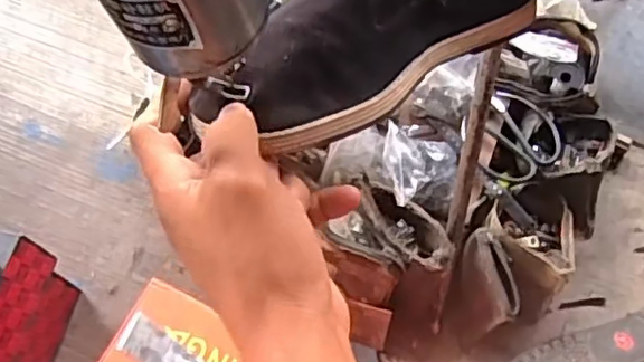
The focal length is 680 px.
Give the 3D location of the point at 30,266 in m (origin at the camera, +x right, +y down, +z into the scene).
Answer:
(-0.264, 0.073, 0.660)

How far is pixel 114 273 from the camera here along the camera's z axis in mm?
777

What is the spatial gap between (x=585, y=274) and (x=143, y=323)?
1.471 ft

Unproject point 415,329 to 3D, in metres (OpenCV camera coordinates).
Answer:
(0.100, 0.150, 0.733)

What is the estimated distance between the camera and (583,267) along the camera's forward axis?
2.412 feet

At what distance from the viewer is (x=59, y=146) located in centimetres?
84.1

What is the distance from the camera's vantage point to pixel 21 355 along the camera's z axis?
691 millimetres

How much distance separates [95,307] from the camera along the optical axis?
762mm

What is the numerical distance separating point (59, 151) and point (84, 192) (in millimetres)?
65

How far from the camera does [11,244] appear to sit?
63.3 cm

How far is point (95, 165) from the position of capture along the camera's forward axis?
83.0cm

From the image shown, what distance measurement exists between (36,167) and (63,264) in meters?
0.13

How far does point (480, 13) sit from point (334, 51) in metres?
0.12

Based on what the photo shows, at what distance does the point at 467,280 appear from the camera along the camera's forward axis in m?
0.72

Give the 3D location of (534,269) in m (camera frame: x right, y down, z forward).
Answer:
(0.212, 0.084, 0.676)

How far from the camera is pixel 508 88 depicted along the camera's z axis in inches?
28.62
